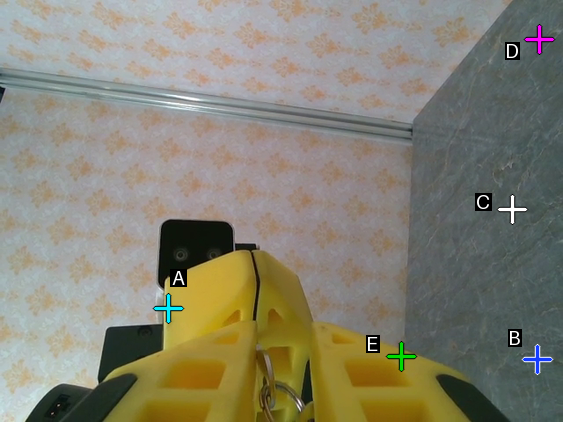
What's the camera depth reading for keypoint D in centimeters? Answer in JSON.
{"answer_cm": 36.9}

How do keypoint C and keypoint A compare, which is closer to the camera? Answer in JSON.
{"answer": "keypoint A"}

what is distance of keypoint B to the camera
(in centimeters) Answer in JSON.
{"answer_cm": 31.4}

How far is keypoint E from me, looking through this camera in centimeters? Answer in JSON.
{"answer_cm": 7.1}

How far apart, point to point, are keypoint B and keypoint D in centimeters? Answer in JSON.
{"answer_cm": 33.0}

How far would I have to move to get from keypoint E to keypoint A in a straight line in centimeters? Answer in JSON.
{"answer_cm": 7.3}

